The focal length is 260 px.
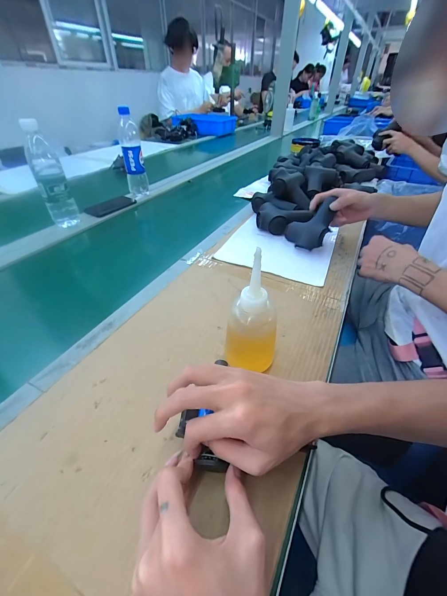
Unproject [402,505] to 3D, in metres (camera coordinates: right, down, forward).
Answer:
(0.279, 0.323, 0.407)

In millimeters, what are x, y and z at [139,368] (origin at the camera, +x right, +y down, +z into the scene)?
(-113, 94, 348)

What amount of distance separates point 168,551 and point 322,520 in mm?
381

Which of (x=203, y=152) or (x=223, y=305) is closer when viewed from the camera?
(x=223, y=305)

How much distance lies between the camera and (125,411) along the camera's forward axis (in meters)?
0.302

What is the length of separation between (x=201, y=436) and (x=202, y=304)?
0.260m

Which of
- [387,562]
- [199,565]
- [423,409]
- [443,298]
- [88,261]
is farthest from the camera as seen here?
[88,261]

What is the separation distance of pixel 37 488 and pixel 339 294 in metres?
0.486

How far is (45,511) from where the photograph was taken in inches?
9.13

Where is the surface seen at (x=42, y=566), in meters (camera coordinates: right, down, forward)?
(-0.143, 0.212, 0.206)

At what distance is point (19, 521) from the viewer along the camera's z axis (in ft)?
0.743

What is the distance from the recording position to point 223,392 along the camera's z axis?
0.712 ft

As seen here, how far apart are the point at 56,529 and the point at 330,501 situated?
0.406m

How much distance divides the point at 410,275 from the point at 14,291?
0.931 meters

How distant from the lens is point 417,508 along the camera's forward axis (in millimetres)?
404

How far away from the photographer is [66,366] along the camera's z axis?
35.2cm

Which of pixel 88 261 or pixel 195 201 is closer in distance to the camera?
pixel 88 261

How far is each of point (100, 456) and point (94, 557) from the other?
0.249ft

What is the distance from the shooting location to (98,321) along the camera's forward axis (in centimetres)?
88.0

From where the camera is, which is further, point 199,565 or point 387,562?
point 387,562

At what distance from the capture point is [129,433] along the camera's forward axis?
283 mm

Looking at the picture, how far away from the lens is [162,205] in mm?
902

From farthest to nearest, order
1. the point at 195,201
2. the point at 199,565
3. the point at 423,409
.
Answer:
the point at 195,201
the point at 423,409
the point at 199,565
